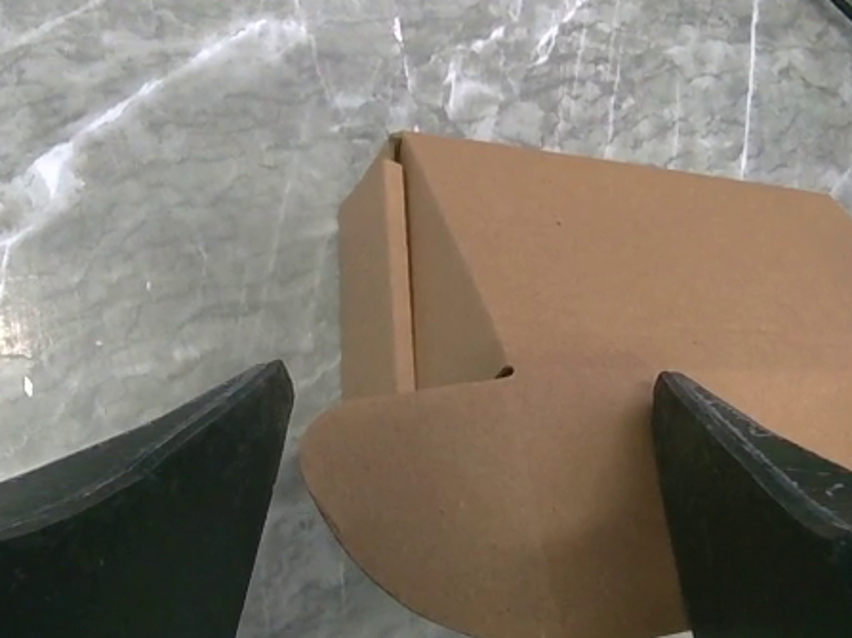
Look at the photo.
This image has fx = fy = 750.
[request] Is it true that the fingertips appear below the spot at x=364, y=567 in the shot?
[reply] no
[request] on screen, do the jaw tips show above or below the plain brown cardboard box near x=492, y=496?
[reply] above
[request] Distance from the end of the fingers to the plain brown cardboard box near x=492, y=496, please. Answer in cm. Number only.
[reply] 2.8
